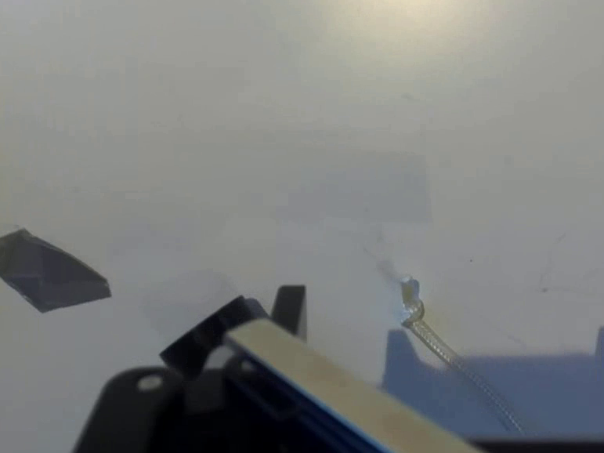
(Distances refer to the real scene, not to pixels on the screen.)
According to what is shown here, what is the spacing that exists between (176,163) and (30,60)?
9.4cm

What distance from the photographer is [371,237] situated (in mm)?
266

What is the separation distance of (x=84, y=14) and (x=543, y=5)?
21.5 cm

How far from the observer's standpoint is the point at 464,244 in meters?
0.252

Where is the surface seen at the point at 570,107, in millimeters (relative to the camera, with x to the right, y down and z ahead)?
(111, -49, 229)

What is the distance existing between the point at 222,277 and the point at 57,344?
0.109 meters

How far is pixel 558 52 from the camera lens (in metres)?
0.227

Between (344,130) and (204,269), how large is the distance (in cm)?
10.1

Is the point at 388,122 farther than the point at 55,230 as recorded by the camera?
No

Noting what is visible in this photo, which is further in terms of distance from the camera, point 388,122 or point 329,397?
point 388,122

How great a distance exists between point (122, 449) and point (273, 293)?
0.197 metres

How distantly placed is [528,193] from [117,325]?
0.221 m

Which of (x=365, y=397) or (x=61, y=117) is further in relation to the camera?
(x=61, y=117)

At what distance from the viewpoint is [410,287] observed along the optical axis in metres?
0.263

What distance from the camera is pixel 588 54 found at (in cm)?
22.4

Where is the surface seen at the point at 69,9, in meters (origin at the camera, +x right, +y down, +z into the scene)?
(-0.114, -0.107, 0.295)

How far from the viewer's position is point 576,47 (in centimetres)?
22.5

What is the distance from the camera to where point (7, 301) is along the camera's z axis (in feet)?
1.108

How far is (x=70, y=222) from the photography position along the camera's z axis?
0.316m

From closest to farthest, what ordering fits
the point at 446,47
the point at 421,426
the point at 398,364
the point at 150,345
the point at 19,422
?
the point at 421,426
the point at 446,47
the point at 398,364
the point at 150,345
the point at 19,422

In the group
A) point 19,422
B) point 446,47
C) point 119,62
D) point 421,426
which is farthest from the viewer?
point 19,422

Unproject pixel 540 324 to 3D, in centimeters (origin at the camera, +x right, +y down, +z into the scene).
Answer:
(10.6, 4.3, 24.6)

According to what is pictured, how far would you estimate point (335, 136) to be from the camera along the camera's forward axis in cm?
26.4
